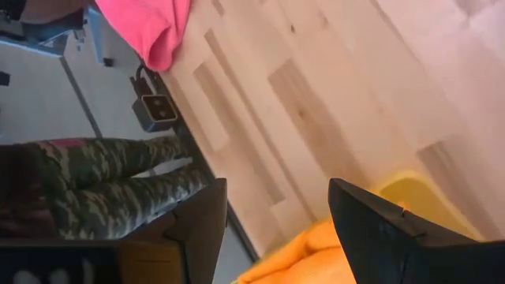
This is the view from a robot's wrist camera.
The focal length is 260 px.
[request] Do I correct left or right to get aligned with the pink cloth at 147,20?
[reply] Left
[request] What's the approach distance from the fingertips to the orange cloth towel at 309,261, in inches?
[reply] 4.4 in
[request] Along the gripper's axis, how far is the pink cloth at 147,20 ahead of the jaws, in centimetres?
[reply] 30.3 cm
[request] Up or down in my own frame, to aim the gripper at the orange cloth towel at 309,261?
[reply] Down
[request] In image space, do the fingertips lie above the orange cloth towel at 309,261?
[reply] Yes
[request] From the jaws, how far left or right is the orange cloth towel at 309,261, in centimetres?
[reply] Right 4.8 cm
